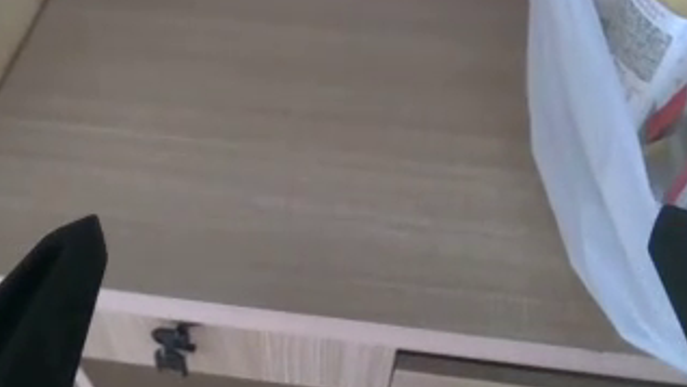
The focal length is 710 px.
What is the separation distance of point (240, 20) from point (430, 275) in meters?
0.280

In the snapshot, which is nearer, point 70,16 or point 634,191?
point 634,191

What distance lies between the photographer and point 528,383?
1.704 feet

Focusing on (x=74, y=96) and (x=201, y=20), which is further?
(x=201, y=20)

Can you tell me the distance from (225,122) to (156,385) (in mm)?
487

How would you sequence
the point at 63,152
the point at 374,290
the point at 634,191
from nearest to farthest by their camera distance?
the point at 634,191
the point at 374,290
the point at 63,152

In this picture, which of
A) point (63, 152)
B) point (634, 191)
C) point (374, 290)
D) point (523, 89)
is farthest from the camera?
point (523, 89)

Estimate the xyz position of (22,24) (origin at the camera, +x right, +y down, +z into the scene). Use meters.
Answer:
(-0.255, -0.133, 0.570)

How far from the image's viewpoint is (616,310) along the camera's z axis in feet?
1.306

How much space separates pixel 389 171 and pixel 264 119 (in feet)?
0.331

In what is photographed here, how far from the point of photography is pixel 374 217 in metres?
0.478

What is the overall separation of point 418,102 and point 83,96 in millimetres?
250

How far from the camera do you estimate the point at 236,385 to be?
39.85 inches

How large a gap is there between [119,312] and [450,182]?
23.8cm

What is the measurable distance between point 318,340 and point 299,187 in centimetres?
10.7

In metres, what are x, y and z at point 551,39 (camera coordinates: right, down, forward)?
(0.128, -0.093, 0.458)

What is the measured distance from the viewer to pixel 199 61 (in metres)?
0.564

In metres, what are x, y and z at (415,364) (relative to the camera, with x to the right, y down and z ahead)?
(0.053, 0.126, 0.518)

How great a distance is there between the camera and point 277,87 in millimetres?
551

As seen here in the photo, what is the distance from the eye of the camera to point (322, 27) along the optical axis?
59.8 centimetres

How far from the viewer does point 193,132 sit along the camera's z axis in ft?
1.696

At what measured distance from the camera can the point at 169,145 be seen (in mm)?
508

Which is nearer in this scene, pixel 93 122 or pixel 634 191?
pixel 634 191
